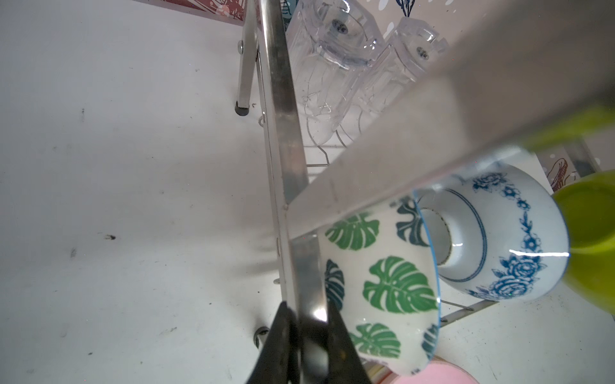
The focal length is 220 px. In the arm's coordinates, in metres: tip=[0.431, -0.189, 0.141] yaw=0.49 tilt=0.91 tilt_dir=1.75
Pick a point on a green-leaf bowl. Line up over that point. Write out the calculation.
Green-leaf bowl: pixel (382, 282)
Where the gripper would land: (255, 295)
Offset right in the picture ≈ 0.027 m
Offset up in the picture ≈ 0.010 m
Picture right, in the arm's axes = (cos(yaw), sin(yaw)) = (cos(0.49), sin(0.49)) = (0.882, 0.471)
Picture up, in the arm's axes = (-sin(yaw), cos(yaw)) = (-0.471, 0.882)
Move = offset right × picture right + offset up × picture up = 0.027 × (0.882, 0.471) + 0.010 × (-0.471, 0.882) = (0.019, 0.022) m
Goal = tip + move = (0.431, -0.189) + (0.019, 0.022) = (0.450, -0.167) m
Distance to move = √(0.019² + 0.022²) = 0.029 m
Lined up before moving (within 0.02 m)? 0.029 ≥ 0.02, so no
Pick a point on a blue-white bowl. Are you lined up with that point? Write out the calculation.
Blue-white bowl: pixel (505, 233)
Where the gripper would land: (255, 295)
Offset right in the picture ≈ 0.142 m
Offset up in the picture ≈ 0.037 m
Picture right, in the arm's axes = (cos(yaw), sin(yaw)) = (cos(0.49), sin(0.49)) = (0.882, 0.471)
Picture up, in the arm's axes = (-sin(yaw), cos(yaw)) = (-0.471, 0.882)
Move = offset right × picture right + offset up × picture up = 0.142 × (0.882, 0.471) + 0.037 × (-0.471, 0.882) = (0.108, 0.100) m
Goal = tip + move = (0.431, -0.189) + (0.108, 0.100) = (0.539, -0.089) m
Distance to move = √(0.108² + 0.100²) = 0.147 m
Lined up (within 0.02 m)? 0.147 ≥ 0.02, so no
